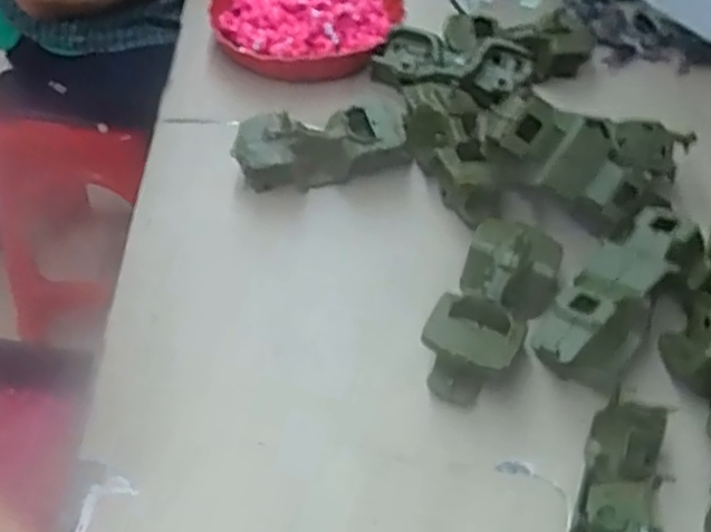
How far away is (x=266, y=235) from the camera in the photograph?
0.800 m

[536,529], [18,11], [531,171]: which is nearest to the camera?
[536,529]

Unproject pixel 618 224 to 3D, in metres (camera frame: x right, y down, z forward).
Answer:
(0.246, -0.038, 0.763)

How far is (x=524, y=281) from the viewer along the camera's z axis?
28.62 inches

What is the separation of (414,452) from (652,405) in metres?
0.190

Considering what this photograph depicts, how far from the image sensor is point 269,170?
0.822 meters

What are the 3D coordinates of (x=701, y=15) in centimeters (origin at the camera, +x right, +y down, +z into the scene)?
(41.3, -30.0, 98.6)

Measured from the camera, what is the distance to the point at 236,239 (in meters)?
0.799

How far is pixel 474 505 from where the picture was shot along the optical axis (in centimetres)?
62.3

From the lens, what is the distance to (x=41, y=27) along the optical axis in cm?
118.1

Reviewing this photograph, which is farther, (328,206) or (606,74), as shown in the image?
(606,74)

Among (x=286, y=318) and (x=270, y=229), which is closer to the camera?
(x=286, y=318)

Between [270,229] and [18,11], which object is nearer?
[270,229]

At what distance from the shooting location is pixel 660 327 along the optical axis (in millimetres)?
729

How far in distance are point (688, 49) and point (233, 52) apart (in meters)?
0.552

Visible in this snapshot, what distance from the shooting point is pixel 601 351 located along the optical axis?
69.1 cm

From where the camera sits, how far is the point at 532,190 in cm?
78.0

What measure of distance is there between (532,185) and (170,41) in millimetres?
663

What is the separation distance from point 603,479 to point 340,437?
206mm

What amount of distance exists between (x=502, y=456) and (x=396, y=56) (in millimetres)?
519

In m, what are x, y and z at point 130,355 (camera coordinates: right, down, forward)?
(-0.200, 0.079, 0.697)

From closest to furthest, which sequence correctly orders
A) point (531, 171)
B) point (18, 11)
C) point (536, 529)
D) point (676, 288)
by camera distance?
point (536, 529)
point (676, 288)
point (531, 171)
point (18, 11)

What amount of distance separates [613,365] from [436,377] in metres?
0.152
